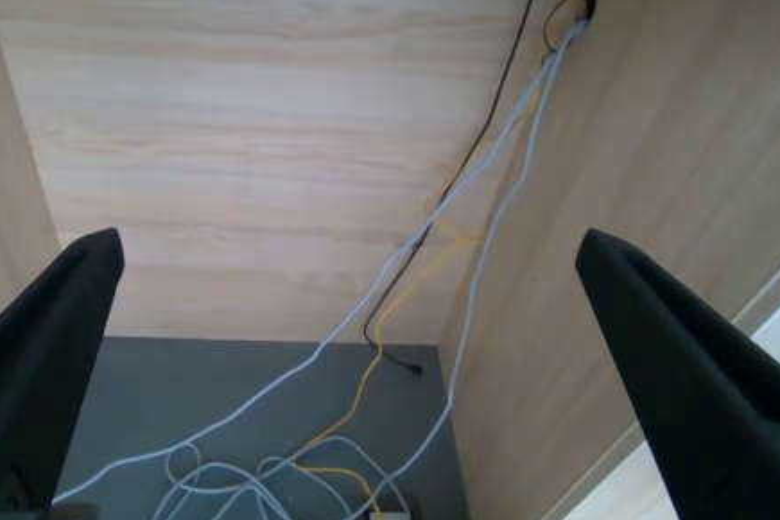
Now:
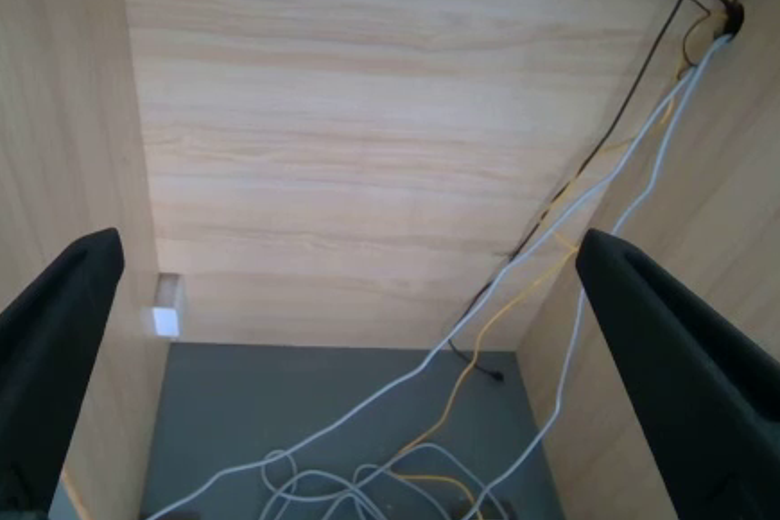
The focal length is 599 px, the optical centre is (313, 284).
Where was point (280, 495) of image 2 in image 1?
[180, 487]
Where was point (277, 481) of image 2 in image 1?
[179, 473]
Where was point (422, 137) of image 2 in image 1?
[303, 126]
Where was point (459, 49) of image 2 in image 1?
[325, 37]
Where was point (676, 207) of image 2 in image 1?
[549, 194]
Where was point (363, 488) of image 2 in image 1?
[264, 480]
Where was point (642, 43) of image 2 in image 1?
[508, 30]
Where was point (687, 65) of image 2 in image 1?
[549, 51]
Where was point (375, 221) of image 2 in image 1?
[271, 212]
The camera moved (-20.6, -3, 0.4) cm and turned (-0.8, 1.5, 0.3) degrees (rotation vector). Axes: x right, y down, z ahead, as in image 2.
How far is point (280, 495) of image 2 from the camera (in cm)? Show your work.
Match in image 1: (180, 487)
Lens distortion: small
With the camera's turn undone = (180, 487) rotated by (0.8, -1.5, -0.3) degrees = (165, 480)
Parallax in x = 165 - 280 = -115 px
Pixels from centre = 165 - 313 = -148 px
Depth = (focal length · move right - pixels from centre · move ahead) / parallax = (599 · (-20.6) - (-148) · 0.4) / (-115) = (-12339.4 - (-59.2)) / (-115) = -12280.2 / (-115) = 106.8 cm
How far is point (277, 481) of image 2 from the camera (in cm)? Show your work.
Match in image 1: (179, 473)
Lens distortion: small
With the camera's turn undone = (179, 473) rotated by (0.8, -1.5, -0.3) degrees = (164, 466)
Parallax in x = 164 - 277 = -113 px
Pixels from centre = 164 - 313 = -149 px
Depth = (focal length · move right - pixels from centre · move ahead) / parallax = (599 · (-20.6) - (-149) · 0.4) / (-113) = (-12339.4 - (-59.6)) / (-113) = -12279.8 / (-113) = 108.7 cm
